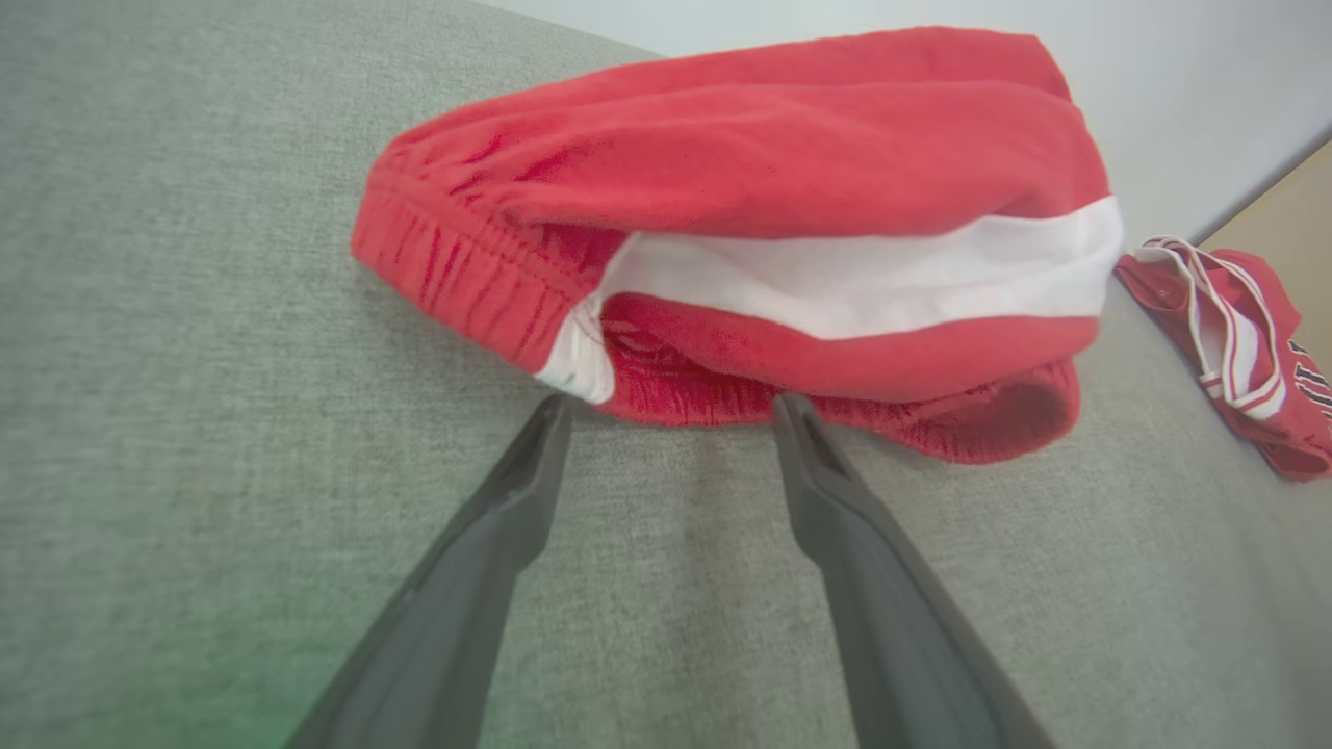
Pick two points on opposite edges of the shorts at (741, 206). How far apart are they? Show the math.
Actual size ≈ 10.4 cm
Edge pixels: (714, 424), (761, 46)
Size in the image = √((761 − 714)² + (424 − 46)²) = 381 px
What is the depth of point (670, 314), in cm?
11.1
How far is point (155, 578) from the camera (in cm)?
7.5
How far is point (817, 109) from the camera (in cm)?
10.7
